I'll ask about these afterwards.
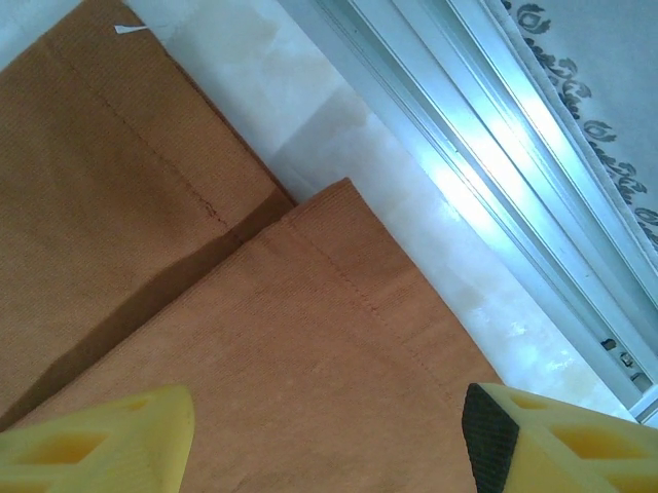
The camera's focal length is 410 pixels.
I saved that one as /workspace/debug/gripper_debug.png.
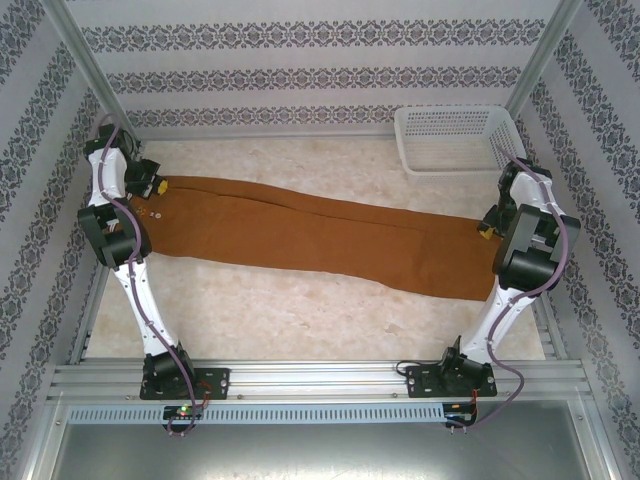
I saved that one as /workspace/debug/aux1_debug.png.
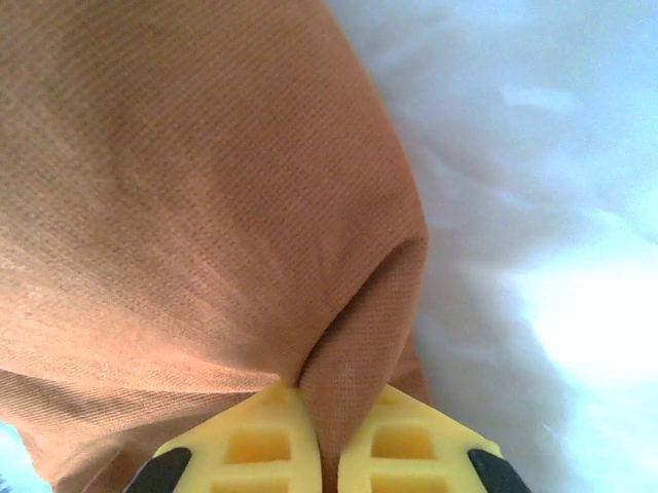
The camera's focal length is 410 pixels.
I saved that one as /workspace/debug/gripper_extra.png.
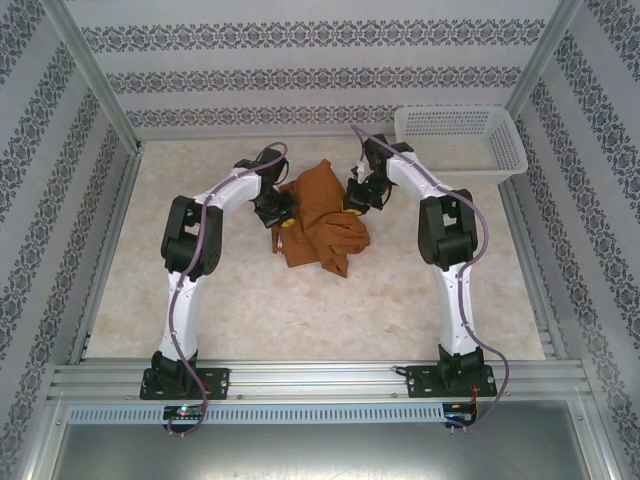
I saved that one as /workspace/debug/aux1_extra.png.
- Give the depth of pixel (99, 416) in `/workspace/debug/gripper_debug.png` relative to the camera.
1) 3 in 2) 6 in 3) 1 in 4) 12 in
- 1
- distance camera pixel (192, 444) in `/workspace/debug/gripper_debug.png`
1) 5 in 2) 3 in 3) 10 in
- 1
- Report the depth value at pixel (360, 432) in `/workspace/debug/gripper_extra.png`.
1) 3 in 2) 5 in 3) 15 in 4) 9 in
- 1
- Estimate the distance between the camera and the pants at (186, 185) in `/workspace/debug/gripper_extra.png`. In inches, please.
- 3 in
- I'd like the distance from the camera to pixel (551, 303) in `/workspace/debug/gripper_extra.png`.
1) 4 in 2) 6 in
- 1
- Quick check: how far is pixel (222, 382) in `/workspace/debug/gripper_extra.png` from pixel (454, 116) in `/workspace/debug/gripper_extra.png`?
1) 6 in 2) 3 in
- 2
